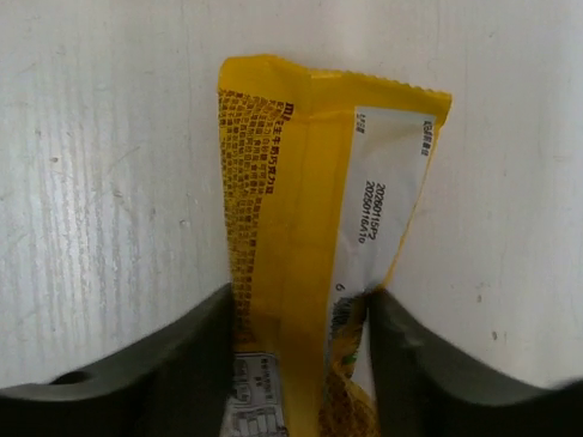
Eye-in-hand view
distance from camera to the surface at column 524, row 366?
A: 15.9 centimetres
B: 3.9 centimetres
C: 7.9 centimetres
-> A
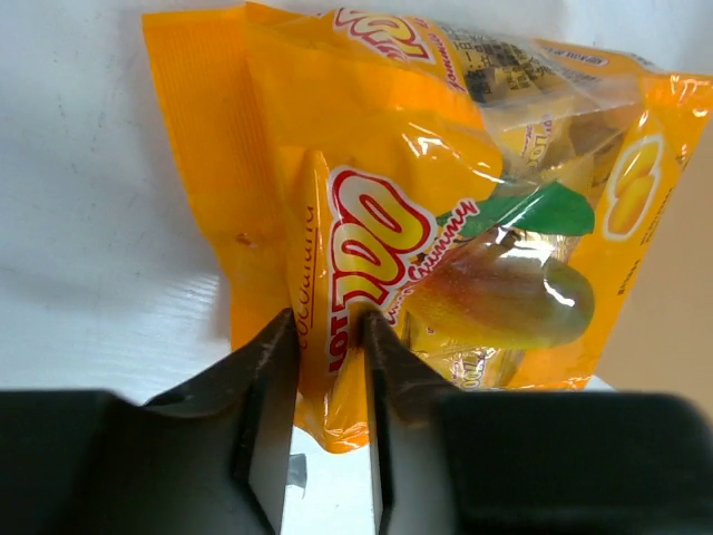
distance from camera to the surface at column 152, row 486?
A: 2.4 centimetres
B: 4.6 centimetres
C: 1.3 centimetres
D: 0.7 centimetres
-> B
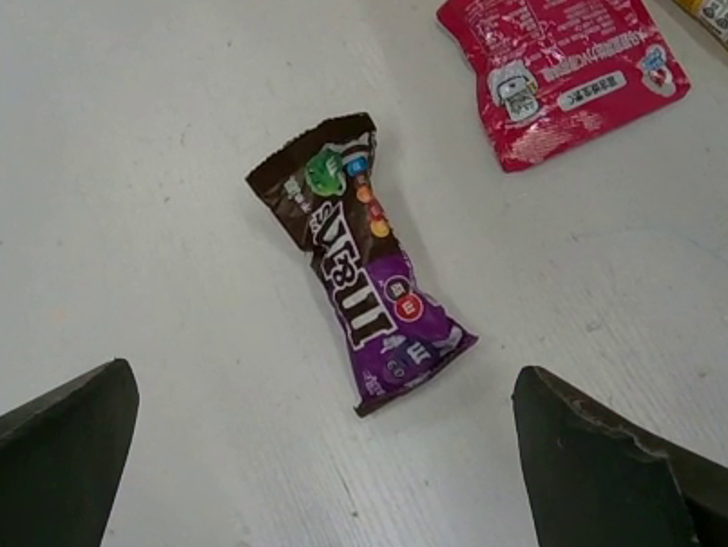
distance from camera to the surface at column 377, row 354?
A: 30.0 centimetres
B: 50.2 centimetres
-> A
